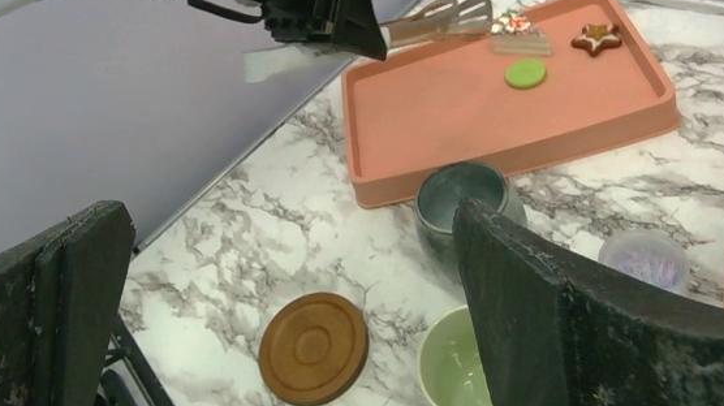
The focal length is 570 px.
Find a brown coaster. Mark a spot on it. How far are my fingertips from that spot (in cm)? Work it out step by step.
Where the fingertips would meet: at (288, 212), depth: about 14.9 cm
Brown coaster: at (315, 335), depth: about 54.0 cm
Forward = object depth - fingertip depth = 54.0 - 14.9 = 39.1 cm
Right of the fingertips: about 1.2 cm
Down from the fingertips: about 16.7 cm
Straight-line distance = sqrt(forward^2 + right^2 + down^2) = sqrt(39.1^2 + 1.2^2 + 16.7^2) = 42.5 cm
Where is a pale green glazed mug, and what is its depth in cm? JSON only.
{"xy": [449, 365], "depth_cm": 42.1}
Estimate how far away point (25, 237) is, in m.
0.702
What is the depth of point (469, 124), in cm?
64.3
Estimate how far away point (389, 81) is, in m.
0.756
